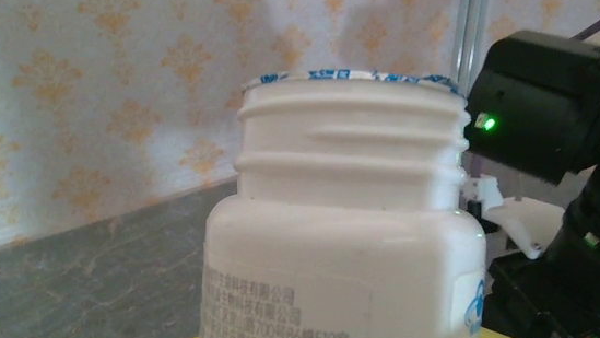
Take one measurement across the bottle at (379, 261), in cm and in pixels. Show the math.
True size ≈ 4.1 cm
Endpoints: (204, 258), (485, 264)
Size in the image = √((485 − 204)² + (264 − 258)²) = 281 px
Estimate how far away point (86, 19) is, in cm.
42.4
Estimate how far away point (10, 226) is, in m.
0.451
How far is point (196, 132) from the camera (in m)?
0.538
